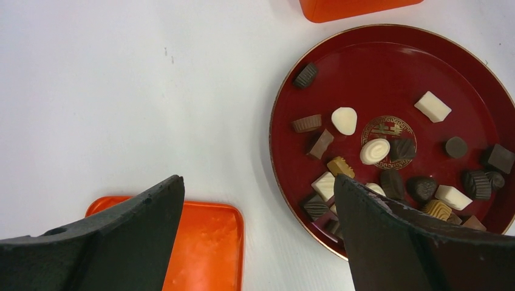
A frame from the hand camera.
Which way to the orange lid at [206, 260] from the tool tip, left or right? Left
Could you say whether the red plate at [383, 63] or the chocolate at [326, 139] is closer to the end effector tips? The chocolate
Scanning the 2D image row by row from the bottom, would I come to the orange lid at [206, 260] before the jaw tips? Yes
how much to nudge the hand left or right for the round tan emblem 6.4 inches to the right
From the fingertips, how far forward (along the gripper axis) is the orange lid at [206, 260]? 0.4 inches
